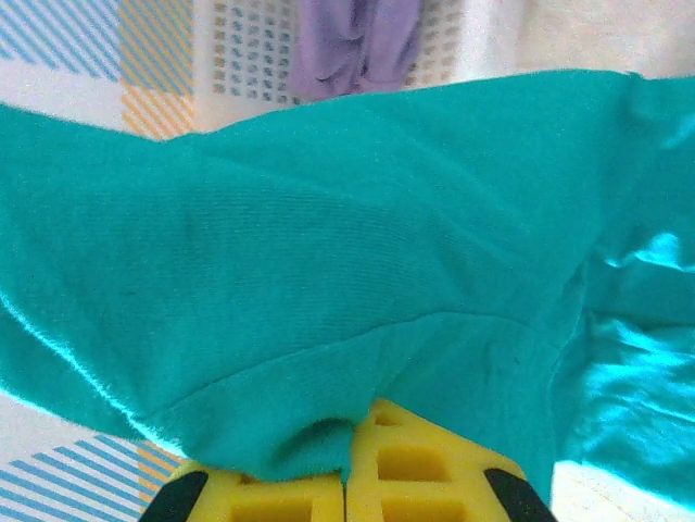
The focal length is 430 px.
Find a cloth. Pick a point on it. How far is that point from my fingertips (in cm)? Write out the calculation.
Where the fingertips would meet: pixel (344, 424), depth: about 9.3 cm
Cloth: pixel (358, 46), depth: about 30.1 cm
Forward = object depth - fingertip depth = 30.1 - 9.3 = 20.8 cm
Right of the fingertips: about 1.2 cm
Down from the fingertips: about -18.8 cm
Distance = sqrt(forward^2 + right^2 + down^2) = sqrt(20.8^2 + 1.2^2 + (-18.8)^2) = 28.1 cm
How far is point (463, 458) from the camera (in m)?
0.065
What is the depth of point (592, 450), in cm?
23.7
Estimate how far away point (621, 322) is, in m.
0.218
